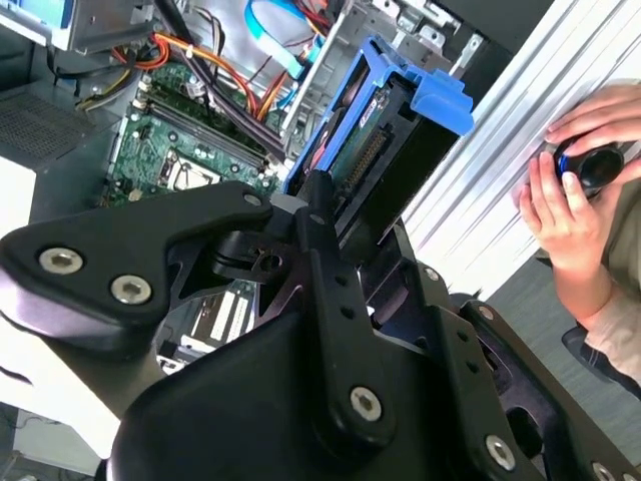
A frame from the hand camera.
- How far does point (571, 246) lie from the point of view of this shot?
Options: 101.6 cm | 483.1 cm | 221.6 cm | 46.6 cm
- 46.6 cm
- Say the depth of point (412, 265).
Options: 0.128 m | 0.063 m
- 0.128 m
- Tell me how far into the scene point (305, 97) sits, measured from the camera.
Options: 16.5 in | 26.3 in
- 16.5 in
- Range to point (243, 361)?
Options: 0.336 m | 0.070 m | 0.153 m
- 0.070 m
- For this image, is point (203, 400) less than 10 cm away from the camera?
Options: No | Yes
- Yes
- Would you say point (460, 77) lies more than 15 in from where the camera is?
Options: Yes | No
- No
